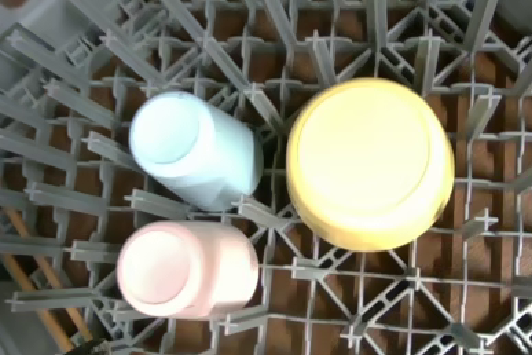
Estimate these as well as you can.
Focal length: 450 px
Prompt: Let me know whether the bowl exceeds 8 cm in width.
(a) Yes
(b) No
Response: (a) Yes

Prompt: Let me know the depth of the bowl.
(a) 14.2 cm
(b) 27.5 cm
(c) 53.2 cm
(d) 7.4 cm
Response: (b) 27.5 cm

